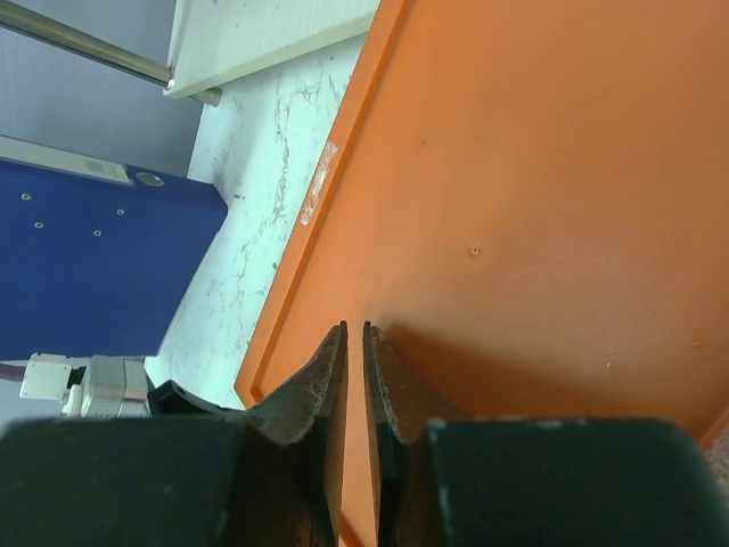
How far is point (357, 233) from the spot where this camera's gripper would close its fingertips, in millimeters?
39

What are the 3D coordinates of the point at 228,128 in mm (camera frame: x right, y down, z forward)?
(-174, -190, 576)

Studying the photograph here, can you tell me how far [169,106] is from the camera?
65.4 cm

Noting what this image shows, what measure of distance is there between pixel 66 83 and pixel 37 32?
0.409 feet

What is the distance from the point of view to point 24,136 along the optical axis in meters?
0.567

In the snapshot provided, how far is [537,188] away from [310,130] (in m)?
0.362

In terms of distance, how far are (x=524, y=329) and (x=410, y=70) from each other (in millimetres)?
95

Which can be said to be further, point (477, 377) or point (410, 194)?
point (410, 194)

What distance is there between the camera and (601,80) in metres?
0.105

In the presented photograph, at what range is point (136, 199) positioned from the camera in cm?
48.1

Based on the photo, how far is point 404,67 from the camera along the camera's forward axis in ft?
0.499

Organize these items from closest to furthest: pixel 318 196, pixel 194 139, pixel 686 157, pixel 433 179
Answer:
pixel 686 157 < pixel 433 179 < pixel 318 196 < pixel 194 139

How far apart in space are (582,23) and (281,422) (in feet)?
0.382

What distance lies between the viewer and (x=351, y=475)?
15.2cm

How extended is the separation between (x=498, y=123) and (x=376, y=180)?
4.8cm

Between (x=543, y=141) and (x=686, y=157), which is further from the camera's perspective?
(x=543, y=141)

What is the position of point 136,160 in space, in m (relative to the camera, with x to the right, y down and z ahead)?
(-0.337, -0.170, 0.657)

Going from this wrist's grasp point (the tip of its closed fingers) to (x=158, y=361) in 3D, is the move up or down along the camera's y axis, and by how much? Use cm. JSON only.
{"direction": "down", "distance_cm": 11.3}

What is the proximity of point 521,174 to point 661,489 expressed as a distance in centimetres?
9.9

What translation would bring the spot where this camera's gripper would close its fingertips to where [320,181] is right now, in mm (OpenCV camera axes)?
(-15, -57, 26)

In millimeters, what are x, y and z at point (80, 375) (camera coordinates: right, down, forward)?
(-132, 47, 206)

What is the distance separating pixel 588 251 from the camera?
0.338ft

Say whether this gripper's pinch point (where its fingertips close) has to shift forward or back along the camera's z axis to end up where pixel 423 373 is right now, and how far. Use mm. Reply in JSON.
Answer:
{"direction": "back", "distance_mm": 48}

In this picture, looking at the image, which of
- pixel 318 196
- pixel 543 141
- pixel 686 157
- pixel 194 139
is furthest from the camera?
pixel 194 139

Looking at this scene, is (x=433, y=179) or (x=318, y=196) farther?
(x=318, y=196)

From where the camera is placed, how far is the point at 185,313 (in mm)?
619

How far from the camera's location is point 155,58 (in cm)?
60.8
